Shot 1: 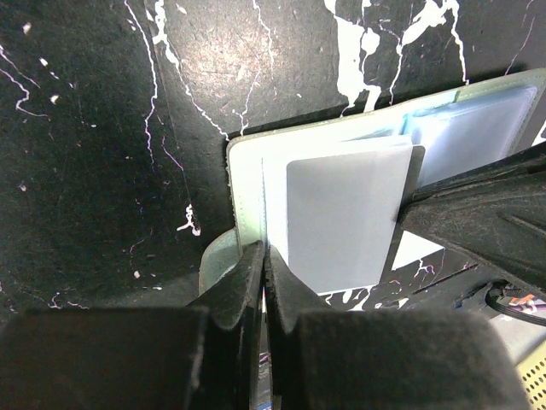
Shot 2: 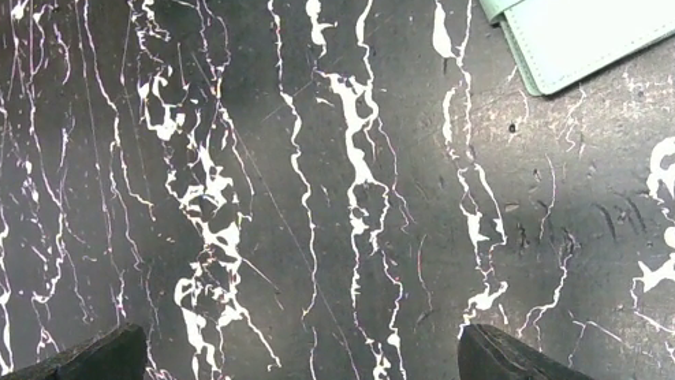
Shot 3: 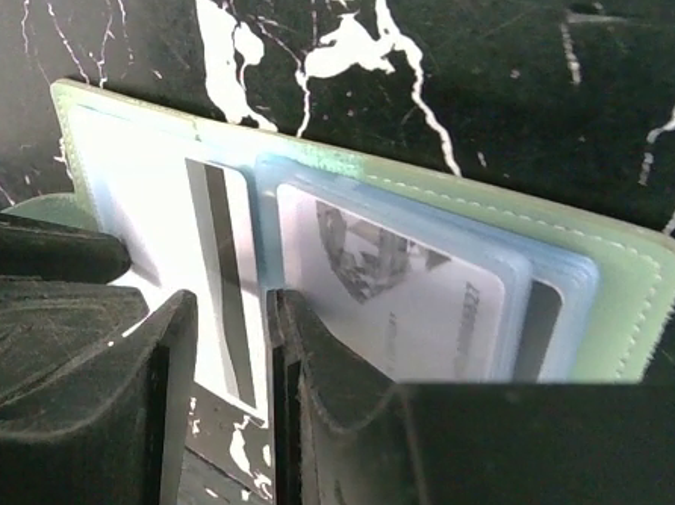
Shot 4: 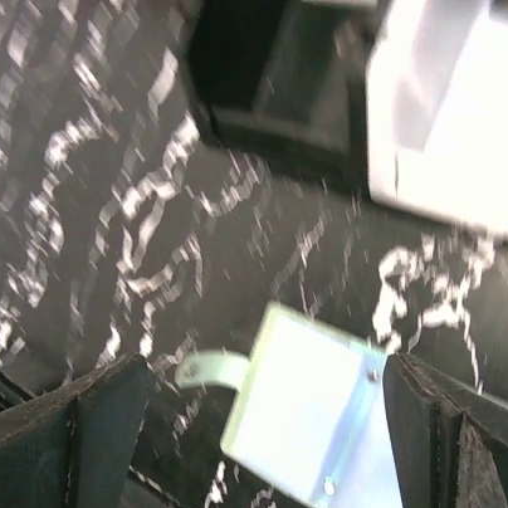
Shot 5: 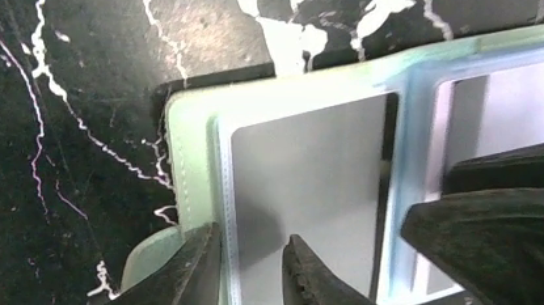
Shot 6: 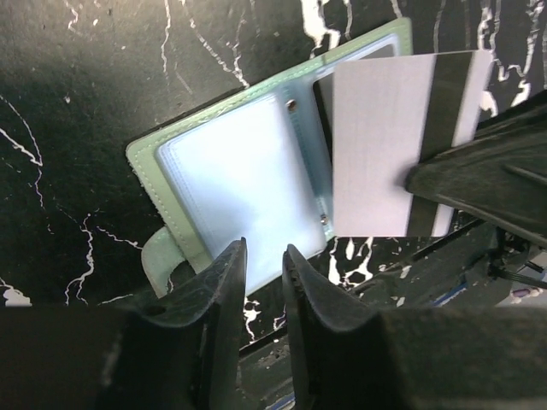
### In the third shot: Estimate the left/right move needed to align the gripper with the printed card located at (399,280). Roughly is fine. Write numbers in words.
four centimetres to the right

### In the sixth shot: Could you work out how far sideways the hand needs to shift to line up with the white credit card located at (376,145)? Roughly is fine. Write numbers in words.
five centimetres to the right

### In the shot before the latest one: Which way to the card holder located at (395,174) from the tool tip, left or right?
right

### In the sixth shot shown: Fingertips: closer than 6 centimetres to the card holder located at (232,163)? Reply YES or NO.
YES

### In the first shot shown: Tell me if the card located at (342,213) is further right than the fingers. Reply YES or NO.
YES

